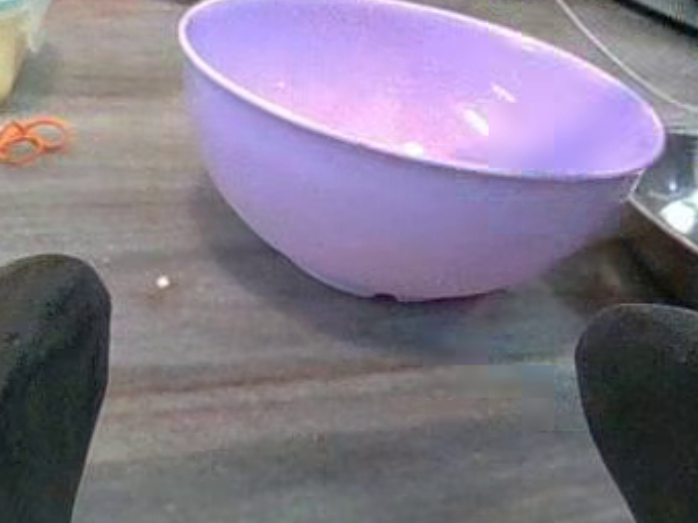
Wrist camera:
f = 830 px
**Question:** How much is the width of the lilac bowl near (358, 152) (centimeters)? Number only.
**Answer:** 11.6

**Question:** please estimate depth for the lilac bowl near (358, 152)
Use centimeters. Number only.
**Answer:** 19.1

